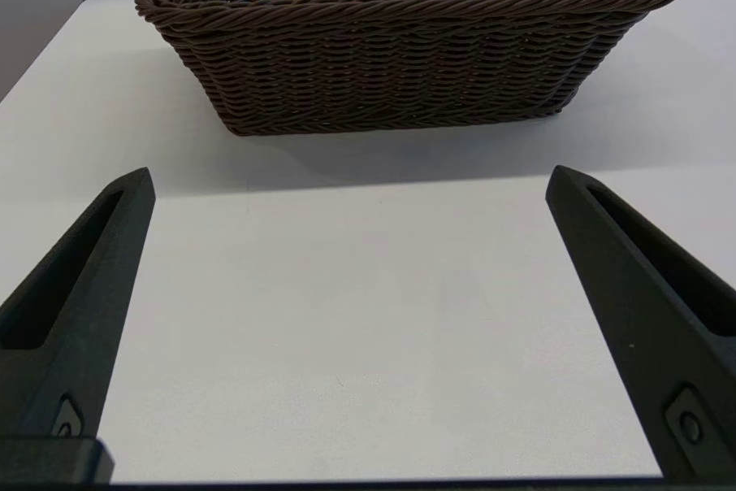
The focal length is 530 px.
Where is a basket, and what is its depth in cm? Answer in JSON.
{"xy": [407, 44], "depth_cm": 28.3}
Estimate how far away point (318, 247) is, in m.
0.274
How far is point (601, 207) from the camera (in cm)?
10.1
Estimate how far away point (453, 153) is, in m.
0.327
